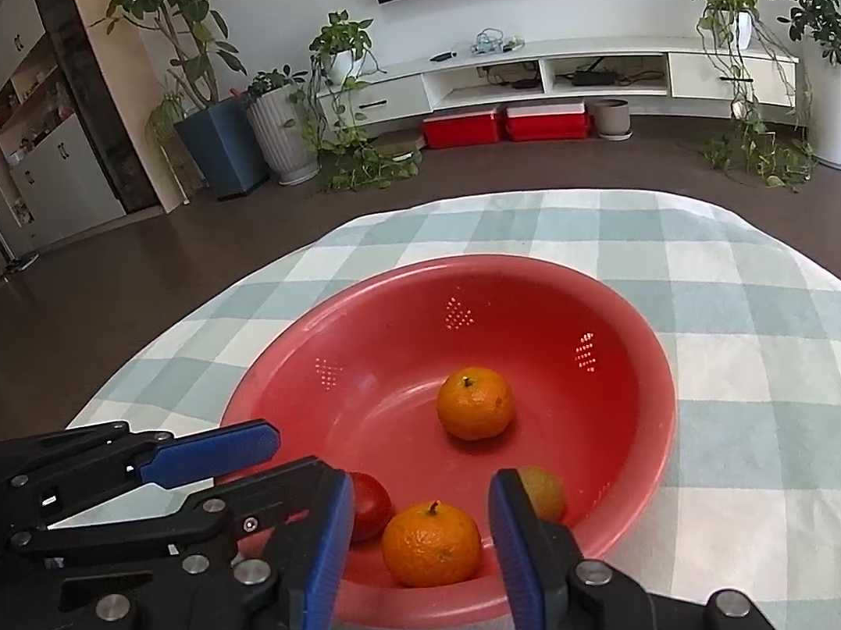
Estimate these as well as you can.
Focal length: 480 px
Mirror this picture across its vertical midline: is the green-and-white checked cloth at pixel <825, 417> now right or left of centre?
left
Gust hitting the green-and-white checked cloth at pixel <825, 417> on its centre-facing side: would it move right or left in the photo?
right
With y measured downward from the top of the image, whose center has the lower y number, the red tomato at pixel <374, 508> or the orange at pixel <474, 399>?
the orange
